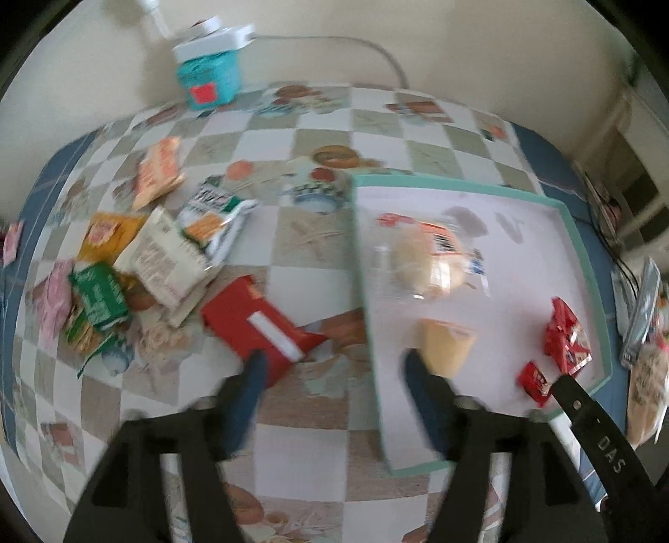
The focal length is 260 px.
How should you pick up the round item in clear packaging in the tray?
Grip it gently so that you don't crush what's inside the packaging.
Judging from the image, how far is the cream packet seen at (167, 259) from the orange packet seen at (161, 171) in meters? Format: JSON
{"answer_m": 0.108}
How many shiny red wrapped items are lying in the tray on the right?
Two.
How far off is the cream packet seen at (167, 259) from whoever took this picture in meters? Format: JSON
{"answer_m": 0.166}
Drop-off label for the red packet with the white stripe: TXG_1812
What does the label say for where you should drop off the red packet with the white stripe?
The drop-off label for that red packet is TXG_1812.
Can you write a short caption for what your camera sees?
Assorted snack-like packets are scattered on a checked tablecloth beside a shallow tray holding a few more items.
